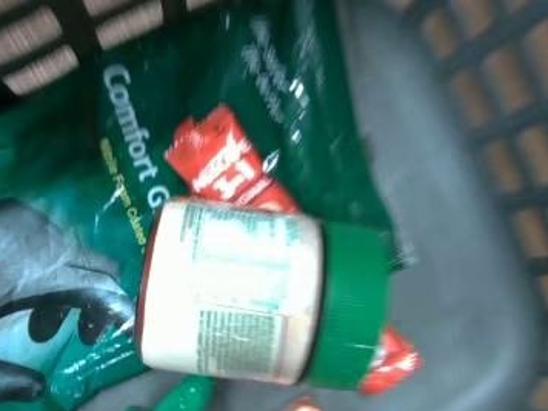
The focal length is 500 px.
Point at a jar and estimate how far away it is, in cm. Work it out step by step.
Location: (262, 299)
Opposite edges: (142, 280), (385, 312)
Size in pixels = sqrt((385 - 142)^2 + (312 - 280)^2) = 245 px
Real size: about 8.3 cm
Distance = focal length * real size / size in pixels = 500 * 8.3 / 245 = 16.9 cm
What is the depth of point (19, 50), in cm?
16.0
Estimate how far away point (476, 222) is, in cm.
25.1
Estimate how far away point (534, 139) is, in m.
0.204
